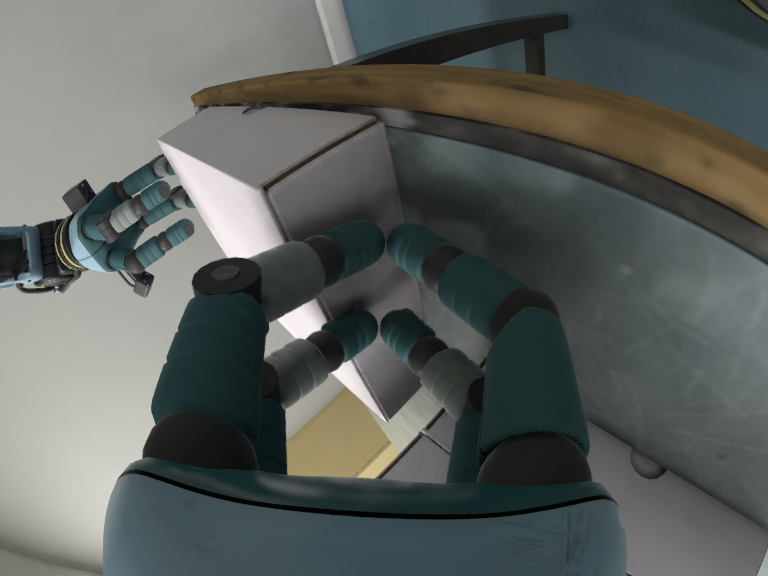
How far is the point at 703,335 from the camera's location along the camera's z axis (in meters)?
0.062

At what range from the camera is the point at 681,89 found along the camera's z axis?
425mm

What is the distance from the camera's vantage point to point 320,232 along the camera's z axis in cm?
10.9

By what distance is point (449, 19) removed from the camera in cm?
71.2

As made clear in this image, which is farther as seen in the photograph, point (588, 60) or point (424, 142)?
point (588, 60)

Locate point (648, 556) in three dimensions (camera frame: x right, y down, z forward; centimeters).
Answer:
(10.8, 11.0, 7.8)

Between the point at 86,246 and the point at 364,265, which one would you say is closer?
the point at 364,265

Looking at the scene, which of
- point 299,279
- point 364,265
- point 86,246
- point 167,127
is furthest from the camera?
point 167,127

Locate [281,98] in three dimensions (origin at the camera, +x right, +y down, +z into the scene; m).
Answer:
(-0.051, -0.094, 0.147)

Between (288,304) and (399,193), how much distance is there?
66 mm

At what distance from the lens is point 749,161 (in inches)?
1.41

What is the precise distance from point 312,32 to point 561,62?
2.568 ft

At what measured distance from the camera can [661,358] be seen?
79 mm

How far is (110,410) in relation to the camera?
0.923 m

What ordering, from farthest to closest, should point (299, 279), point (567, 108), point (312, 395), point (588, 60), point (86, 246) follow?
1. point (312, 395)
2. point (588, 60)
3. point (86, 246)
4. point (299, 279)
5. point (567, 108)

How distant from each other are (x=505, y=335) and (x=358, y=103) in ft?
0.316

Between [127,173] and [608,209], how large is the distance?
1.047m

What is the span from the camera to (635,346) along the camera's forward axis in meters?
0.085

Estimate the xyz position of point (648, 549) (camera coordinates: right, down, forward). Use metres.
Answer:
(0.108, 0.107, 0.080)

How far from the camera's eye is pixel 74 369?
0.777m

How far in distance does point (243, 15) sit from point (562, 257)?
111.3cm

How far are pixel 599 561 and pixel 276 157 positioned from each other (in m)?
0.119
